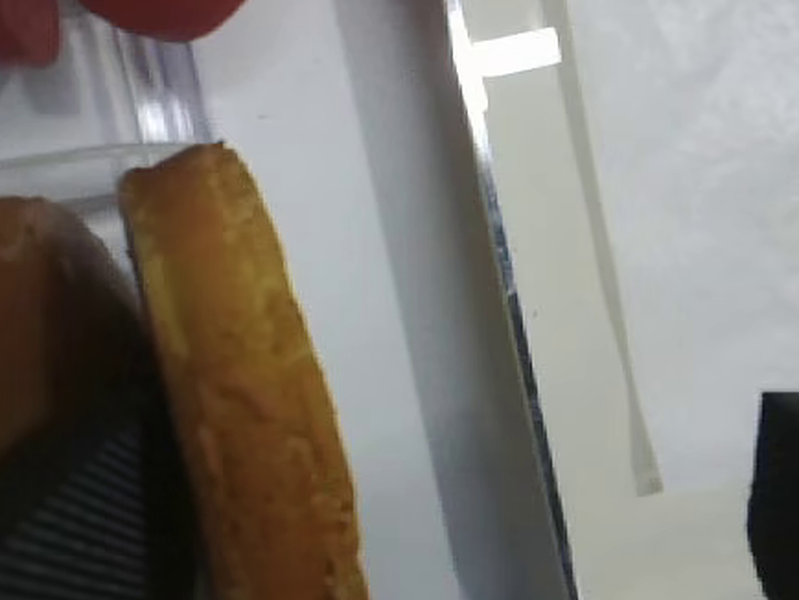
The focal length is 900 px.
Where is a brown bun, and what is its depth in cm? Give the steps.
Position in the image: (247, 391)
Opposite edges: (185, 460), (336, 425)
Span in the image = √((336 - 185)² + (460 - 425)²) = 155 px
Physical span ≈ 1.7 cm
Distance from the camera = focal length · physical span / span in the image = 900 · 1.7 / 155 = 9.9 cm
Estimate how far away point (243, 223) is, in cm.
11.4
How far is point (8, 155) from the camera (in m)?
0.20
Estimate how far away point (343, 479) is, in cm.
10.7
